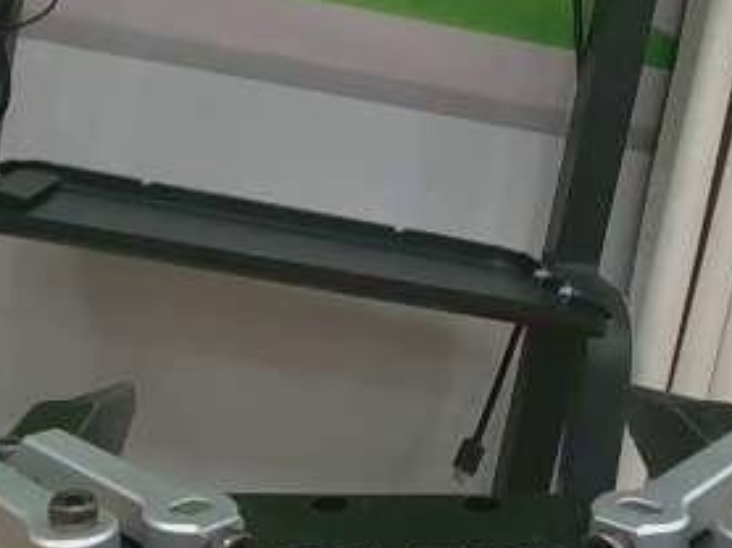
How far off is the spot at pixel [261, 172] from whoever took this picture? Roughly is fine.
approximately 99 centimetres
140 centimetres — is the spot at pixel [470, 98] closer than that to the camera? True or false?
true
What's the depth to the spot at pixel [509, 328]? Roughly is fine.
approximately 105 centimetres
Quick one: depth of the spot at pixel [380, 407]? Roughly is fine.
approximately 105 centimetres
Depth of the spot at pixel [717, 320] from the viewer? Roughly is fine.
approximately 93 centimetres
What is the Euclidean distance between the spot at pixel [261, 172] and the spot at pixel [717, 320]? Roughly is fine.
approximately 44 centimetres
